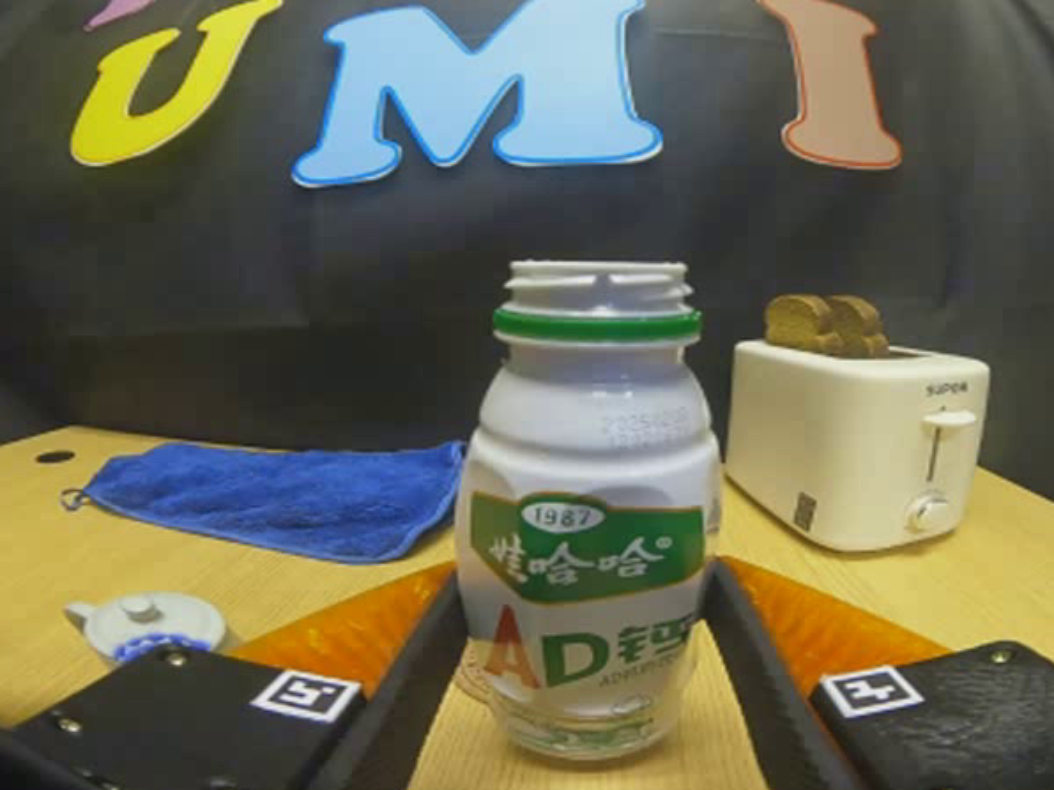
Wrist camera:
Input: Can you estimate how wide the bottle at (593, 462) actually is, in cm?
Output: 5.8 cm
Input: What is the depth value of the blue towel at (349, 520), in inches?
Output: 14.7 in
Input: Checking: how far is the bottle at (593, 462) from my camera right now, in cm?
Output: 10.3 cm
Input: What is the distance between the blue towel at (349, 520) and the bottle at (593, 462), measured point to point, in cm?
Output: 32.8 cm
